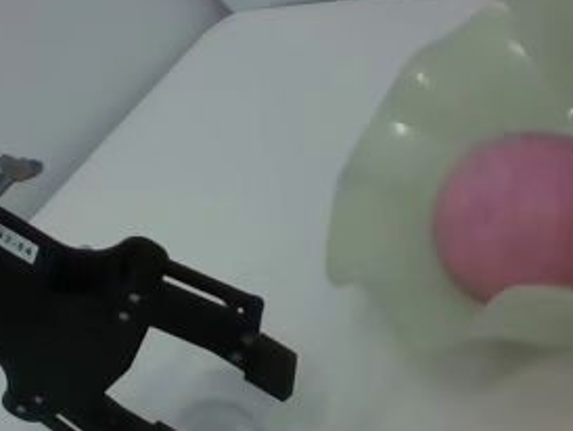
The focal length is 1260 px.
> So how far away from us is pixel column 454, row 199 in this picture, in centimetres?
~43 centimetres
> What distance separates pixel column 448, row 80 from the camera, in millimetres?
~516 millimetres
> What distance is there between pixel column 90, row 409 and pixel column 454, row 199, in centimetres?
~15 centimetres
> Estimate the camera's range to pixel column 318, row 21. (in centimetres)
~79 centimetres
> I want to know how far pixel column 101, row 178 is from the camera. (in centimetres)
~84 centimetres
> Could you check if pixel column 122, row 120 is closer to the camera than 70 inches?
yep
